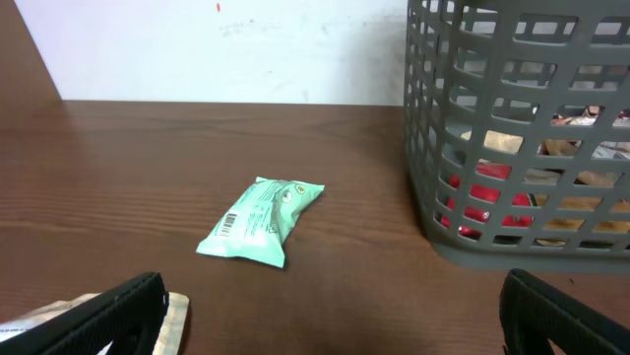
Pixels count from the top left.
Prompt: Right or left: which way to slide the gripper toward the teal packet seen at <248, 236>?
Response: Left.

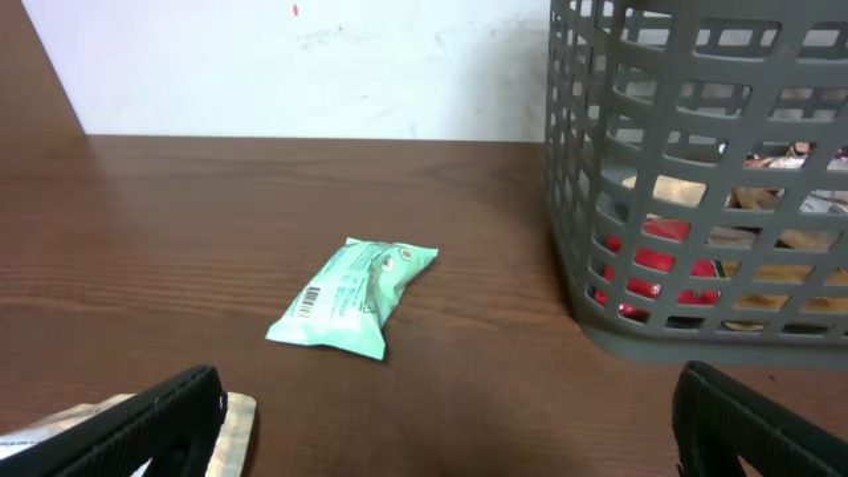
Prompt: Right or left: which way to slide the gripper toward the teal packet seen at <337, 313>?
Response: Left.

